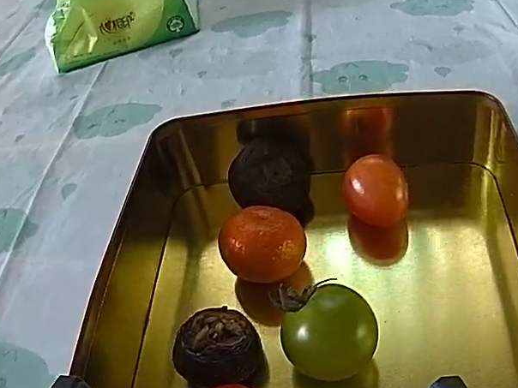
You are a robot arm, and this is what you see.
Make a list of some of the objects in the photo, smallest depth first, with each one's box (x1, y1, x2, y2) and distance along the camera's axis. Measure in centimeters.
- green tomato: [280, 283, 378, 381]; 18.6 cm
- red tomato: [343, 155, 409, 227]; 23.6 cm
- dark brown dried mushroom: [228, 138, 310, 214]; 25.7 cm

